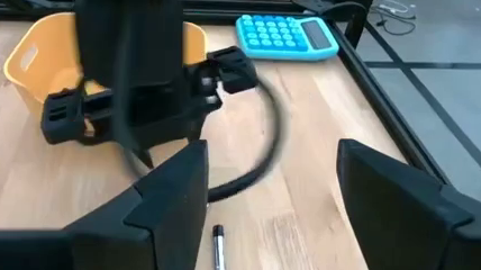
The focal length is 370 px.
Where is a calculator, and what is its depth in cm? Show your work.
Position in the image: (286, 38)
Opposite edges: (238, 36), (333, 39)
Apparent size = √((333 − 238)² + (39 − 36)²) = 95 px
True size ≈ 15.6 cm
Depth = focal length × true size / apparent size = 370 × 15.6 / 95 = 60.8 cm
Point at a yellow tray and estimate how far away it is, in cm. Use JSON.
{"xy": [41, 68], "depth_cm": 42.7}
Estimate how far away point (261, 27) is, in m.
0.60
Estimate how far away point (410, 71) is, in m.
2.19
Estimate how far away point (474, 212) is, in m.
0.06
